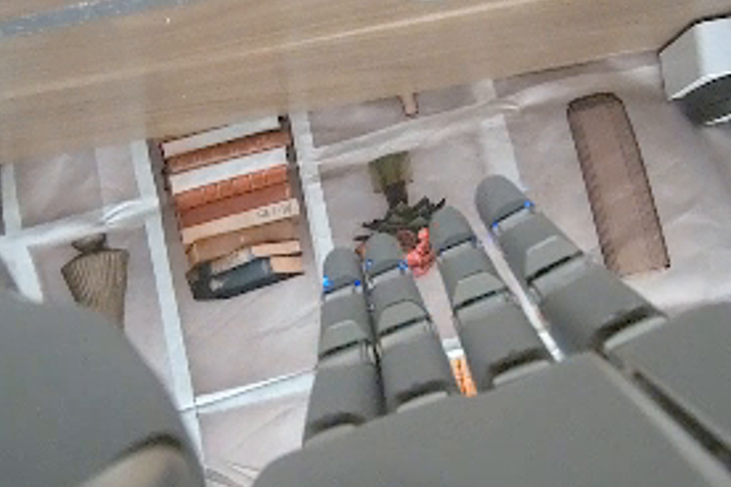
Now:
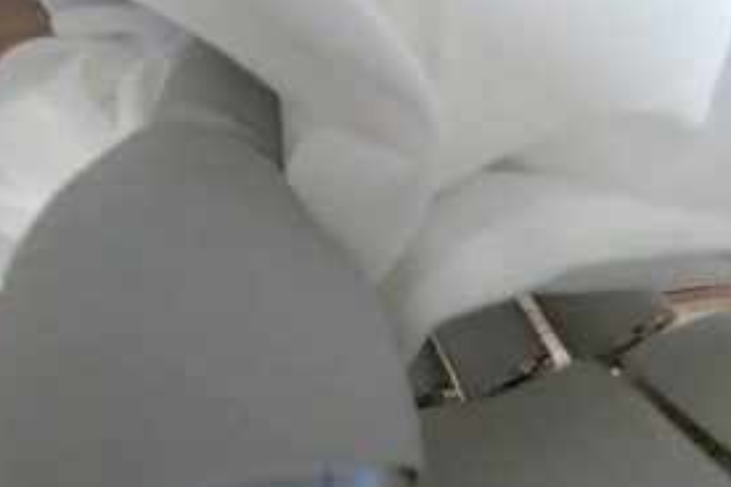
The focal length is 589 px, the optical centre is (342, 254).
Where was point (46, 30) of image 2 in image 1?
out of view
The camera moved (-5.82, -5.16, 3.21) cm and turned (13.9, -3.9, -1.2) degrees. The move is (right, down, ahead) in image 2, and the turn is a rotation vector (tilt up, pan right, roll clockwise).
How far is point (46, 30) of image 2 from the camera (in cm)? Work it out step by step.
Same point in image 1: out of view, so can't triangulate
Estimated depth: about 13.5 cm
